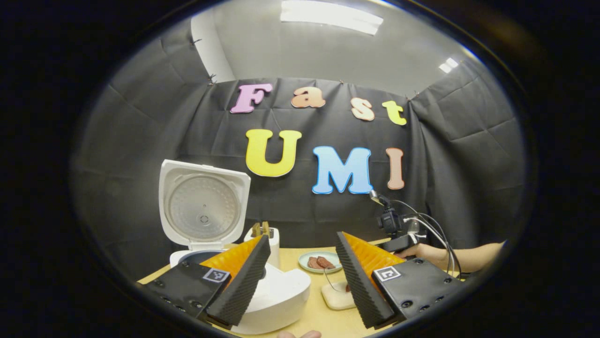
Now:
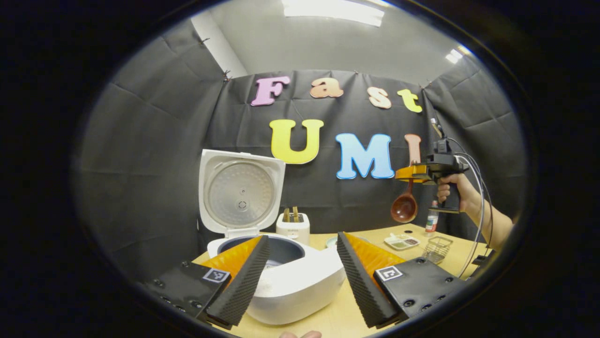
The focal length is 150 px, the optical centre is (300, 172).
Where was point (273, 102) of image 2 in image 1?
[252, 110]
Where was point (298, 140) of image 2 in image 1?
[274, 152]
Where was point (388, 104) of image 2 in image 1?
[371, 116]
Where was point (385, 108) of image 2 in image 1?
[367, 120]
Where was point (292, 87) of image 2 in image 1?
[273, 95]
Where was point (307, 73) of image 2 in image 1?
[291, 82]
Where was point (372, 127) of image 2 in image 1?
[353, 140]
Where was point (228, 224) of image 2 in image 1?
[191, 237]
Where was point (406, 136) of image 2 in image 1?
[387, 150]
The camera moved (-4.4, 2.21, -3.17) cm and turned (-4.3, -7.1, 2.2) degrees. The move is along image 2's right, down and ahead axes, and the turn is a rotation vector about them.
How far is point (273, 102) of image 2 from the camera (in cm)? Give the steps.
Match in image 1: (252, 110)
Lens distortion: too large to triangulate
Depth by eye ≈ 95.8 cm
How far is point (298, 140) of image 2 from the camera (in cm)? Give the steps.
Match in image 1: (274, 152)
Lens distortion: small
Without the rotation = (274, 152) rotated by (4.3, 7.1, -2.2) degrees = (292, 141)
Shift in x = 292 − 298 = -6 px, too small to triangulate
Depth by eye ≈ 90.1 cm
